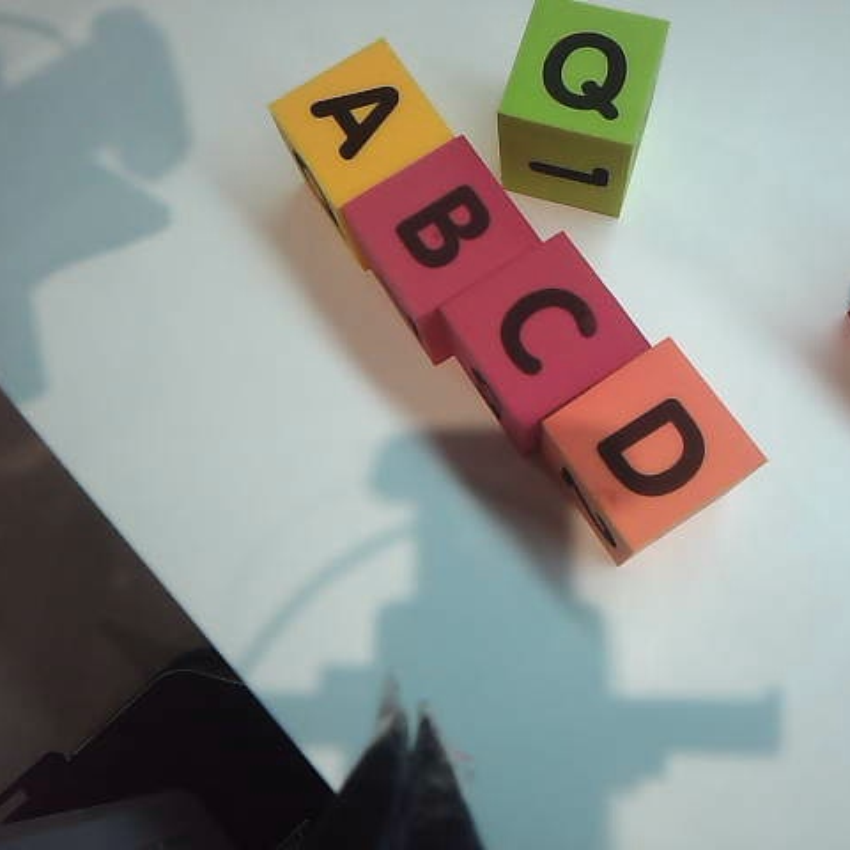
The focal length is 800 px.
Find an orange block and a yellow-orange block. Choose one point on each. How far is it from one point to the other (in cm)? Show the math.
Orange block: at (645, 450), depth ~ 24.8 cm
Yellow-orange block: at (358, 123), depth ~ 28.4 cm
Offset in the image plane ~ 14.8 cm
Depth offset = 28.4 - 24.8 = 3.6 cm
Distance = sqrt(offset in the image plane**2 + depth offset**2) = sqrt(14.8**2 + 3.6**2) = 15.2 cm
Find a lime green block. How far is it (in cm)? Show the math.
Location: (574, 107)
Opposite edges: (507, 85), (646, 120)
Size in pixels = sqrt((646 - 507)**2 + (120 - 85)**2) = 143 px
Actual size ~ 5.0 cm
Distance from the camera = focal length * actual size / size in pixels = 800 * 5.0 / 143 = 28.0 cm
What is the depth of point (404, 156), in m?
0.28
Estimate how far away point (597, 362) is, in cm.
25.7
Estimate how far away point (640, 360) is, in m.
0.26
